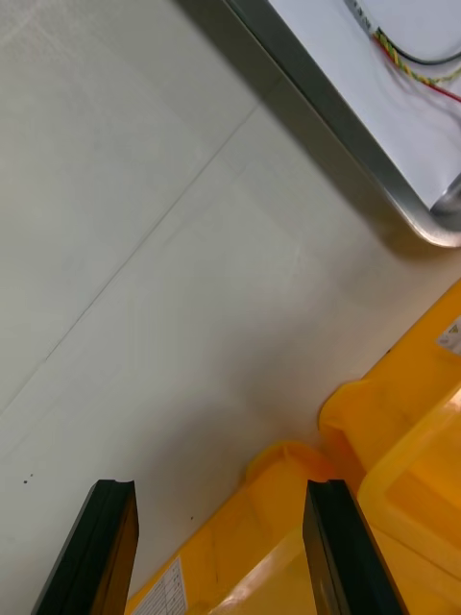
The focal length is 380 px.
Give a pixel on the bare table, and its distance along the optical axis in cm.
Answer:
(143, 240), 19.2 cm

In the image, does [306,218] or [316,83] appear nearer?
[316,83]

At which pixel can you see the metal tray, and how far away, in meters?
[327,107], 0.161 meters

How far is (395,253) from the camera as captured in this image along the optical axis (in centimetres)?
22.2

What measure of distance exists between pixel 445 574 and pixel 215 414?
6.43 inches

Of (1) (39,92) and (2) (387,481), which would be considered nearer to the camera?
(1) (39,92)

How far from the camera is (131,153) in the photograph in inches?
7.02

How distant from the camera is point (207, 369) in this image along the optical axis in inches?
8.72

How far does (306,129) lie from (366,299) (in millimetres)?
103

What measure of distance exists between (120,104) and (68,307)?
0.101 meters

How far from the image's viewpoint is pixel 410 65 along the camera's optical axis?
184 millimetres

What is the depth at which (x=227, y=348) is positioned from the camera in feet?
0.720

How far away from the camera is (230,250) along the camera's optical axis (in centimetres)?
20.2

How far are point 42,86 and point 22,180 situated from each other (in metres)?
0.041

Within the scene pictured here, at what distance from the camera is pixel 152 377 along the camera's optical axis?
0.217 metres

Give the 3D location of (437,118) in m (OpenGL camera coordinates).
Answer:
(0.112, 0.098, -0.195)

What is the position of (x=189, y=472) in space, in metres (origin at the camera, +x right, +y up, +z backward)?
(-0.021, -0.106, -0.243)

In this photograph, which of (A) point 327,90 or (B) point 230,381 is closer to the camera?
(A) point 327,90

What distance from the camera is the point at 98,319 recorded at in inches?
7.89
